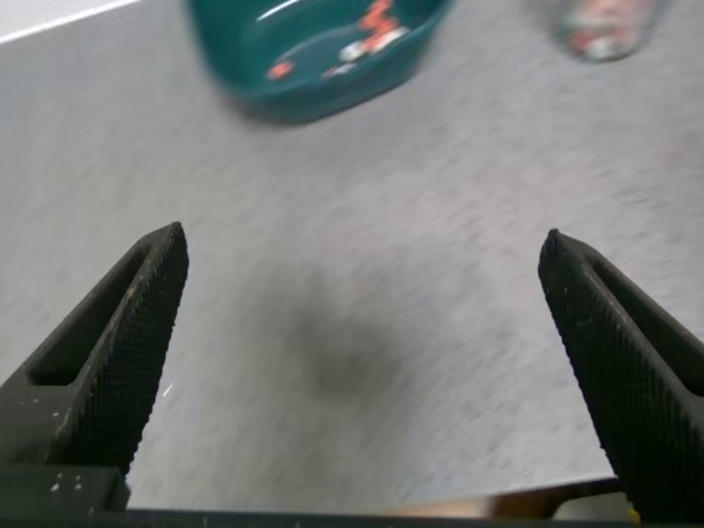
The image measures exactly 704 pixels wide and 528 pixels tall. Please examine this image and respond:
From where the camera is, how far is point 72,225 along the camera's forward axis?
1.375 ft

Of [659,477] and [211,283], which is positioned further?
[211,283]

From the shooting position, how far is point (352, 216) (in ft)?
1.251

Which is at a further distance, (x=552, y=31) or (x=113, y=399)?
(x=552, y=31)

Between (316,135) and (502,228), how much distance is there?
0.578ft

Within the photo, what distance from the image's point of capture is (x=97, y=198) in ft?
1.400

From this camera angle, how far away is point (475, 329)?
1.102ft

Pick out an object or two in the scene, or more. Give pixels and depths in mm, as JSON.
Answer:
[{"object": "tub", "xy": [299, 96], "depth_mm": 362}]

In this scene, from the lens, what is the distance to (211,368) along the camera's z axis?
35.0 cm

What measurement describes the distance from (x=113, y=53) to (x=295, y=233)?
31.8 cm

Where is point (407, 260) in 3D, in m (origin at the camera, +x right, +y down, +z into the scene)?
(0.041, -0.003, 0.362)

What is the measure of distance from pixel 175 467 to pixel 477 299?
24.5cm

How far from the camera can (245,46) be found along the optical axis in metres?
0.457

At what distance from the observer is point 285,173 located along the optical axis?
406mm

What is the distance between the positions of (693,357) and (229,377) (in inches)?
12.13

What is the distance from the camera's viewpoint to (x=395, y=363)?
334 millimetres

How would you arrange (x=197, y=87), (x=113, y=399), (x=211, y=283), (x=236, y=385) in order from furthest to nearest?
(x=197, y=87) > (x=211, y=283) > (x=236, y=385) > (x=113, y=399)

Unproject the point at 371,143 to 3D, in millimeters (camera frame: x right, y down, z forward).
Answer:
(16, -103, 405)
